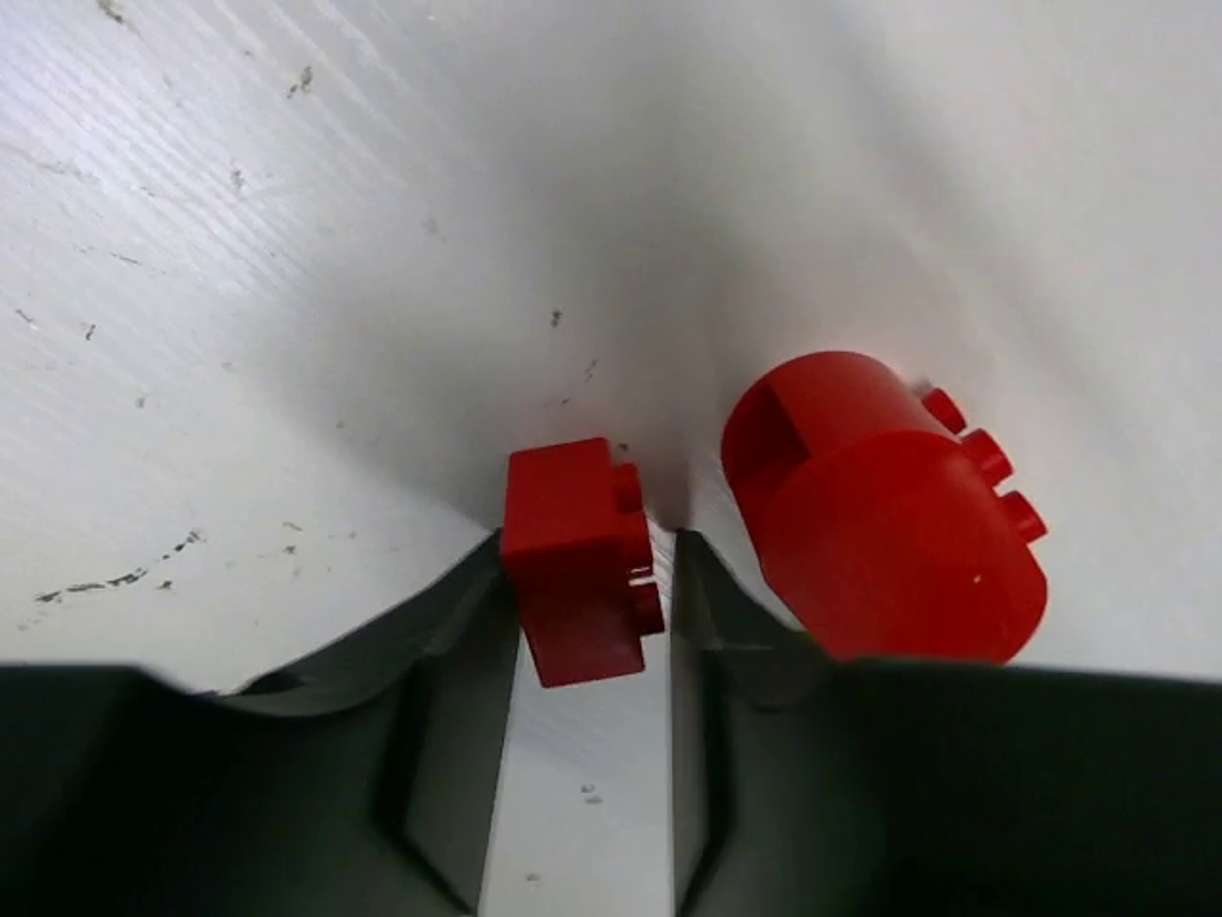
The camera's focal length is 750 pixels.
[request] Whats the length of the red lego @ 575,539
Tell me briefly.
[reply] In real life, the red lego @ 575,539 is about 0.044m long.
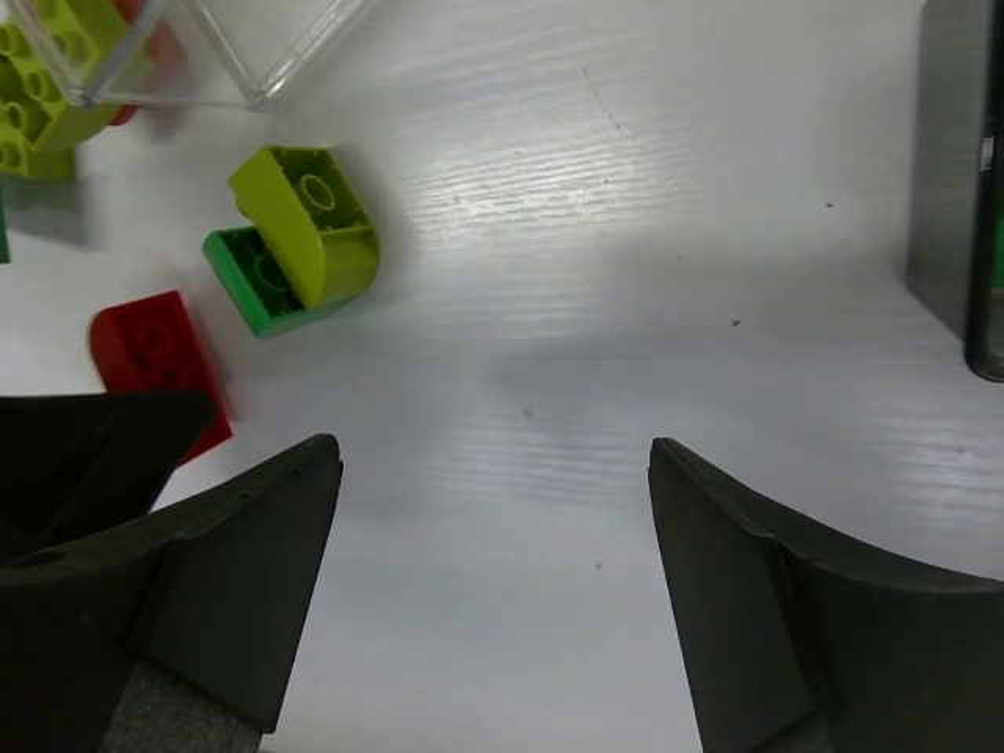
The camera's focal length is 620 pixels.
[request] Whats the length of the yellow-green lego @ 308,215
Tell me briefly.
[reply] In real life, the yellow-green lego @ 308,215 is about 0.054m long.
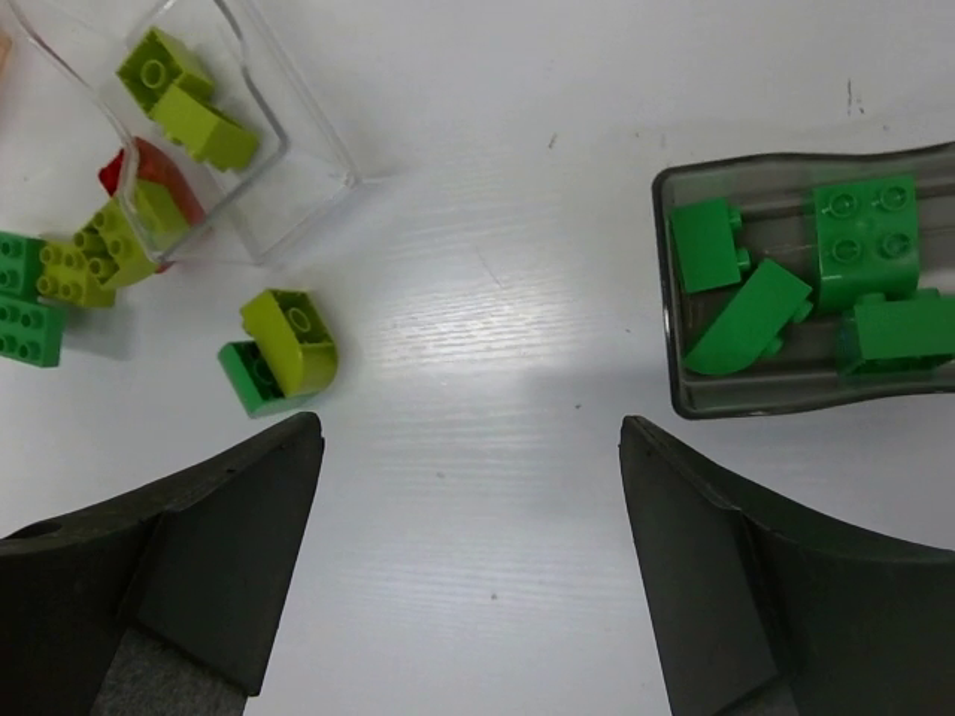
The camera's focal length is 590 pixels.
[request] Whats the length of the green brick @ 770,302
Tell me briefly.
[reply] In real life, the green brick @ 770,302 is about 0.043m long.
